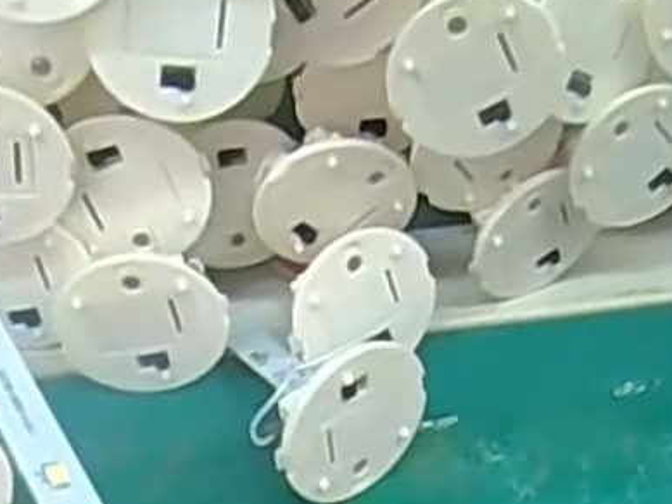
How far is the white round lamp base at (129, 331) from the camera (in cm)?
28.0
